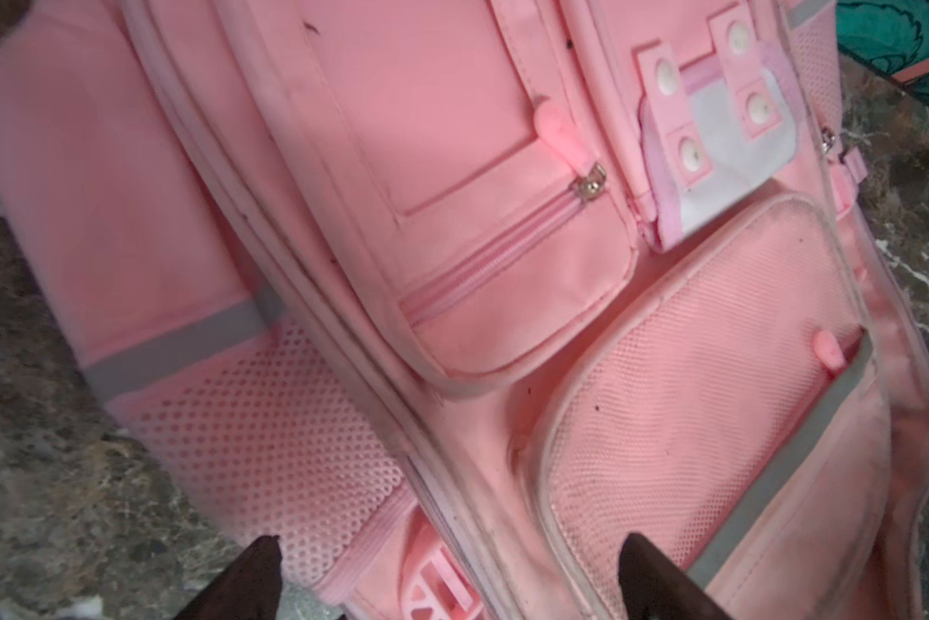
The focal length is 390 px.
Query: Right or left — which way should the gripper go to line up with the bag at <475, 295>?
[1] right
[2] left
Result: 1
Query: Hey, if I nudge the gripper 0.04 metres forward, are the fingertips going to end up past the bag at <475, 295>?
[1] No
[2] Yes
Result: 1
